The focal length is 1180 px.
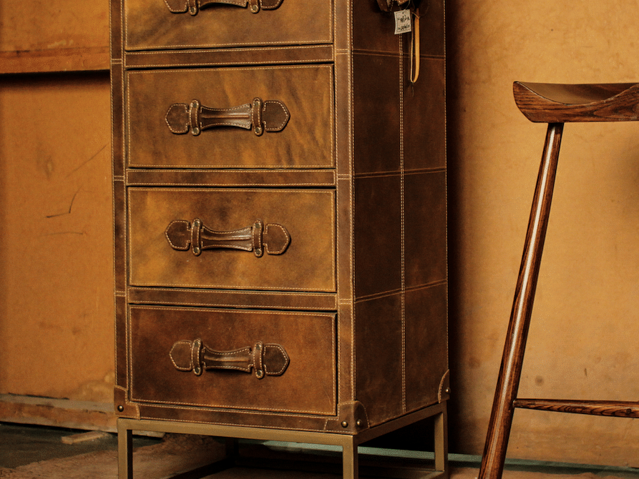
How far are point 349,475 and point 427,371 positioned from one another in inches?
15.2

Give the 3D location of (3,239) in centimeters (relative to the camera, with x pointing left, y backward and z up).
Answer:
(98, -365, 0)

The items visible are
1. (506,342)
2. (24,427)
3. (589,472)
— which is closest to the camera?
(506,342)

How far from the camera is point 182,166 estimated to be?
8.28 ft

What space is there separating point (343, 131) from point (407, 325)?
493 millimetres

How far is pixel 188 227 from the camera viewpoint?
8.29 ft

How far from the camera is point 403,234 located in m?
2.60

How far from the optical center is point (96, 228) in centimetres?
349

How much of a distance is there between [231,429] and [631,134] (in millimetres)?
1228

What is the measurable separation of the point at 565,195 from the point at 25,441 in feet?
5.34

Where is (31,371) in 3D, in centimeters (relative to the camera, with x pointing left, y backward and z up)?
(87, -361, -40)

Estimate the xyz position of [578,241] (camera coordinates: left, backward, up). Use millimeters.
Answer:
(-645, -2956, -4)

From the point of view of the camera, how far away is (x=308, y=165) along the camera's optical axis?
242 cm

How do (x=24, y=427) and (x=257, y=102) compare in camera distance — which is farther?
(x=24, y=427)

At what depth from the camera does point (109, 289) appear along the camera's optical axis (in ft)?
11.4

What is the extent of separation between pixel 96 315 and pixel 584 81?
157 centimetres

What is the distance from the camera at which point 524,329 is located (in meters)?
2.31

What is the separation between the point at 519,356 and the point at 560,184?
2.58 feet

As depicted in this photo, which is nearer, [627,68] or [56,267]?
[627,68]

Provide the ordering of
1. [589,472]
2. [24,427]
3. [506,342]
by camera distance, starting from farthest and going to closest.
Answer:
[24,427] > [589,472] > [506,342]

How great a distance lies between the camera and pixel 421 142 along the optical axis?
267 centimetres

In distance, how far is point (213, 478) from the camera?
2845 millimetres
